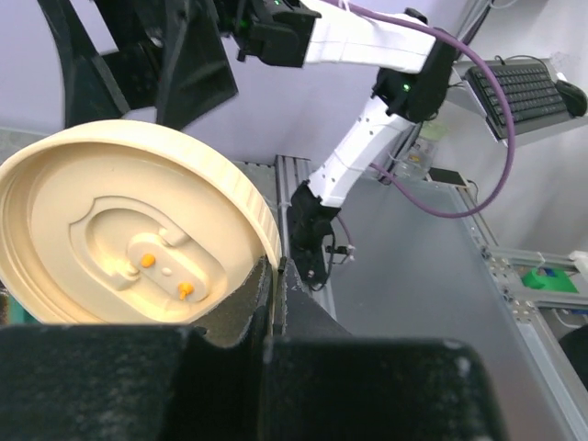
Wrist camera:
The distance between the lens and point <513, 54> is 34.3 in.
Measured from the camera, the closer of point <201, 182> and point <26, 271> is point <201, 182>.
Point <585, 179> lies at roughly 47.2 in from the camera.
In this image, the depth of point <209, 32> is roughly 9.8 in.
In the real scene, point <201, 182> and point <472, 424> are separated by 4.7 in, point to point.
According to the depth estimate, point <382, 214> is 35.1 in from the camera.
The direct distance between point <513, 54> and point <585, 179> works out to 24.2 in.
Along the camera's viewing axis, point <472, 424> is 1.1 in out.
